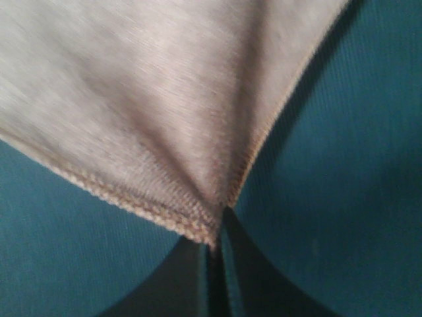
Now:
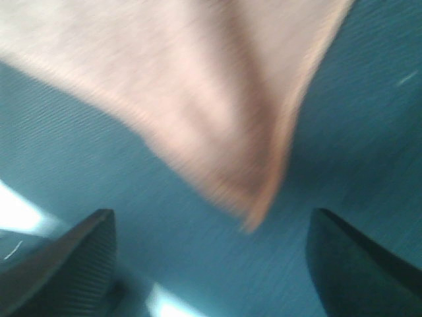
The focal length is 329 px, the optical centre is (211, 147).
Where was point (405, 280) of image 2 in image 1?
on the gripper
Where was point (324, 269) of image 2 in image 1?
on the gripper
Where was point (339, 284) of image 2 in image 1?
on the gripper
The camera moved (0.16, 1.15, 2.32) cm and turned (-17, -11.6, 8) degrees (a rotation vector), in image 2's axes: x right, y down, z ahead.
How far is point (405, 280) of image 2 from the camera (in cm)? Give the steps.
Same point in image 1: it moves with the camera, so can't triangulate
Depth by eye ≈ 7.4 cm
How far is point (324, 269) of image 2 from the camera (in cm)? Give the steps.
Same point in image 1: it moves with the camera, so can't triangulate
Depth by eye ≈ 10.3 cm
